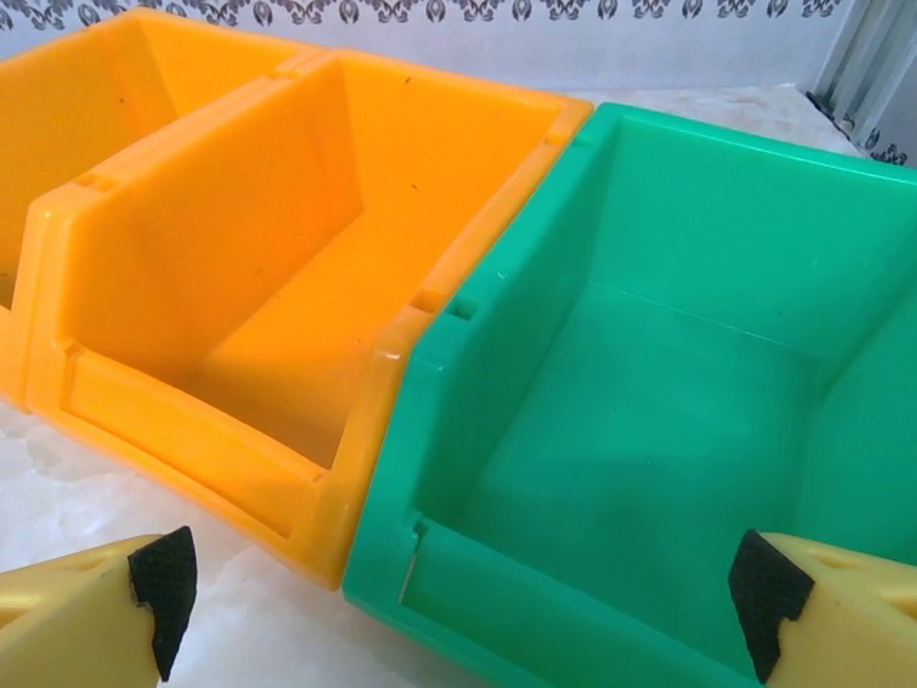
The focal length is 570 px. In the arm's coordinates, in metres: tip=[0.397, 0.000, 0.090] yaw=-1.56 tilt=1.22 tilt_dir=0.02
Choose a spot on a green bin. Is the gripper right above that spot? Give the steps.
Green bin: at (644, 416)
Where the gripper would land: (465, 640)
Gap right in the picture ≈ 0.067 m
Gap up in the picture ≈ 0.088 m
Picture right, in the arm's axes = (cos(yaw), sin(yaw)) = (cos(-1.56), sin(-1.56)) = (0.011, -1.000)
Picture up, in the arm's axes = (-sin(yaw), cos(yaw)) = (1.000, 0.011)
Move = gap right · picture right + gap up · picture up = 0.067 · (0.011, -1.000) + 0.088 · (1.000, 0.011) = (0.089, -0.066) m
Goal = tip + move = (0.397, 0.000) + (0.089, -0.066) = (0.486, -0.066) m
Length of the move = √(0.089² + (-0.066)²) = 0.111 m
Lined up (within 0.02 m)? 0.111 ≥ 0.02, so no
